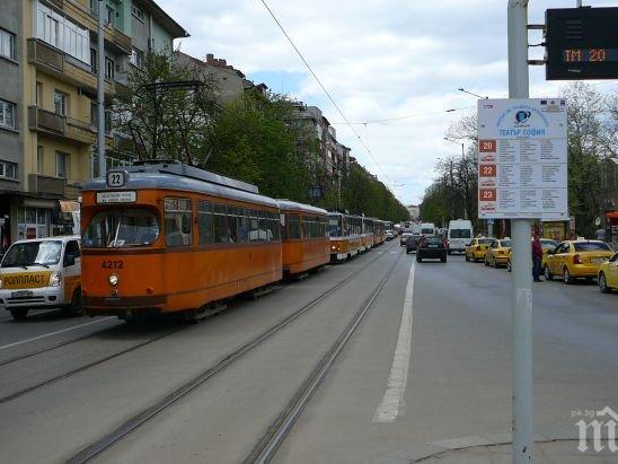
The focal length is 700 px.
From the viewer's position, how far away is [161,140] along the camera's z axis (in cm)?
2971

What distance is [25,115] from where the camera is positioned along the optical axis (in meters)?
32.4

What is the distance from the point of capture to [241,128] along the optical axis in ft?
134

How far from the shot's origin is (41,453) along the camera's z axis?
575 cm

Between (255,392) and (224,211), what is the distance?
8288 mm

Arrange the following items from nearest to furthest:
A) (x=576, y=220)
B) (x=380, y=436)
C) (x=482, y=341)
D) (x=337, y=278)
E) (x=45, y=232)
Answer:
(x=380, y=436)
(x=482, y=341)
(x=337, y=278)
(x=45, y=232)
(x=576, y=220)

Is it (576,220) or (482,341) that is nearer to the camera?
(482,341)

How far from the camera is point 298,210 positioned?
89.3 ft

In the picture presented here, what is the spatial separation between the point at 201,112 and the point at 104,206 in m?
20.0

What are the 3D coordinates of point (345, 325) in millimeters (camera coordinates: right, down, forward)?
(711, 1817, 13571)

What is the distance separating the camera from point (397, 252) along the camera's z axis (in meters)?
62.4

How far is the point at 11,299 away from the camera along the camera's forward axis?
1572cm

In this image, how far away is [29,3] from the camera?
1289 inches

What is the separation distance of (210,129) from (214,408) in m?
28.5

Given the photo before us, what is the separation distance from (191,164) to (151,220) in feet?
17.7

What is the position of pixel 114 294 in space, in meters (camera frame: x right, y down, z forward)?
(-3.47, 1.10, 12.41)

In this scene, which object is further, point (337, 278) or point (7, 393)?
point (337, 278)

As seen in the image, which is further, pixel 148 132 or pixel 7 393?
pixel 148 132

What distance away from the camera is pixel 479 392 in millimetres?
7752

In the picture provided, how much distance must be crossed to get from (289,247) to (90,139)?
59.8 ft

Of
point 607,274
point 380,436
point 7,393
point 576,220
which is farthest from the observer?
point 576,220

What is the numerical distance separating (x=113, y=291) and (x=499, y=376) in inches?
275

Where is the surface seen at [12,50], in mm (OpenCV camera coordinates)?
(-13601, -8342, 31942)
